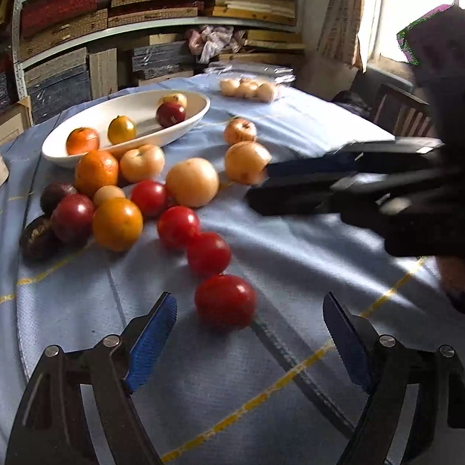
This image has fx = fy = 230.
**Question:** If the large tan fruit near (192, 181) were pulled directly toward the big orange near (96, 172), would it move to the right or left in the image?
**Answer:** Left

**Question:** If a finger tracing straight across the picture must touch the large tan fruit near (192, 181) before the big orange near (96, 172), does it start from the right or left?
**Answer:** Right

